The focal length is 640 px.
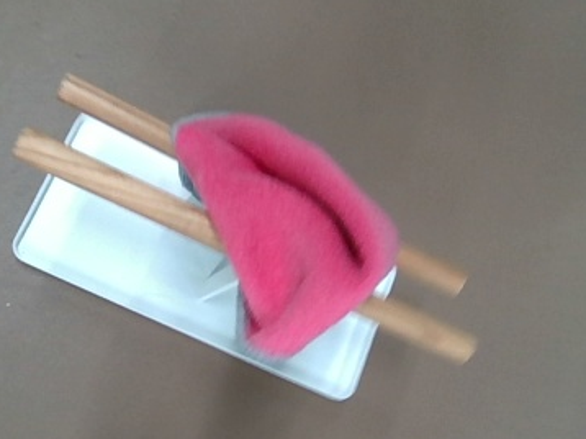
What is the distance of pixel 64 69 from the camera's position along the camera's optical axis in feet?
1.35

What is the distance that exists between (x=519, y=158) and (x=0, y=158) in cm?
38.3

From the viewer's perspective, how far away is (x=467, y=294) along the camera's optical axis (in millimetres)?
475

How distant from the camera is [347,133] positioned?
1.538ft

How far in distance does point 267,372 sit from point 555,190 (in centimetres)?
28.0

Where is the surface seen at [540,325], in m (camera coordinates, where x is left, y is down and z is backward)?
(-0.189, 0.081, -0.490)

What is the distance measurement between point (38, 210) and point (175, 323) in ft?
0.36

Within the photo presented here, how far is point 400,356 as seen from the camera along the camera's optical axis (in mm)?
447

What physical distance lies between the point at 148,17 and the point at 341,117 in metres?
0.15

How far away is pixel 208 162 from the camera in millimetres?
279

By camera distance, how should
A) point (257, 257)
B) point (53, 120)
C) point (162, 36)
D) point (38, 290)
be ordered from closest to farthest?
point (257, 257)
point (38, 290)
point (53, 120)
point (162, 36)

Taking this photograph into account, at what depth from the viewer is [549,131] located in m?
0.53

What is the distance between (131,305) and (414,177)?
0.748ft

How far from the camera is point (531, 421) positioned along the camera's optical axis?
0.47m

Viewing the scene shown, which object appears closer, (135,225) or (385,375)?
(135,225)

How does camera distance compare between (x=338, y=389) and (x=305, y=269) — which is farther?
(x=338, y=389)

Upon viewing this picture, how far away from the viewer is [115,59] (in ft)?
1.39

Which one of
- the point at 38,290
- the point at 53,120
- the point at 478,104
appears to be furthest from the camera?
the point at 478,104

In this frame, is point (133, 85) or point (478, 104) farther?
point (478, 104)

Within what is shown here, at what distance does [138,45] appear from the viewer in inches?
16.94

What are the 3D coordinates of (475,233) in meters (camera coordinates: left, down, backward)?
(-0.137, 0.011, -0.488)

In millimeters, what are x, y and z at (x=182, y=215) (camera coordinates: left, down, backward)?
(49, -2, -281)

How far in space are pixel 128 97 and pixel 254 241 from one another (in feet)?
0.65
